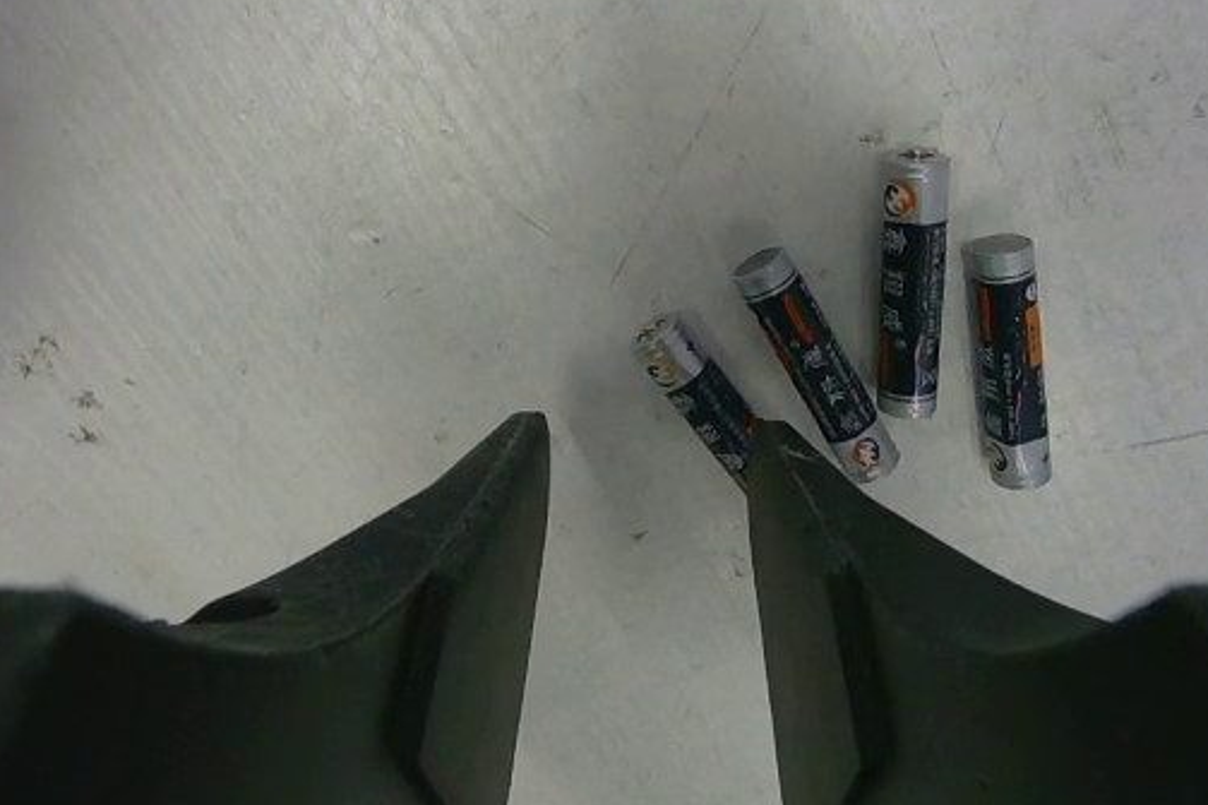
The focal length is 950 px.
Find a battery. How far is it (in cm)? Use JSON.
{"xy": [772, 287], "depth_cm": 14.6}
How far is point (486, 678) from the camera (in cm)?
9.8
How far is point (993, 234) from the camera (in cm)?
15.0
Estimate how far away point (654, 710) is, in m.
0.19
